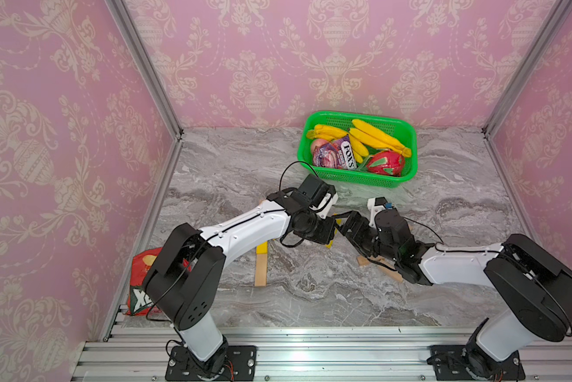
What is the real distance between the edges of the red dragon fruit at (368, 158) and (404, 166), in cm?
11.5
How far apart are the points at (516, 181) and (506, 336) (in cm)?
69.2
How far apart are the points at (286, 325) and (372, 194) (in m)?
0.46
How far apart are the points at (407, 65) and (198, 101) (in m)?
0.73
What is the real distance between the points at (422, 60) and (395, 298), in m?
0.71
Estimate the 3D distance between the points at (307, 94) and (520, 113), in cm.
71.9
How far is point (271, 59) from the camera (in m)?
1.03
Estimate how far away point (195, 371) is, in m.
0.69
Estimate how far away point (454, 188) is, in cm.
106.6
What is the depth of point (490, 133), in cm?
125.0
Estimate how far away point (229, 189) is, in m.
1.06
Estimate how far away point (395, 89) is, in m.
1.12
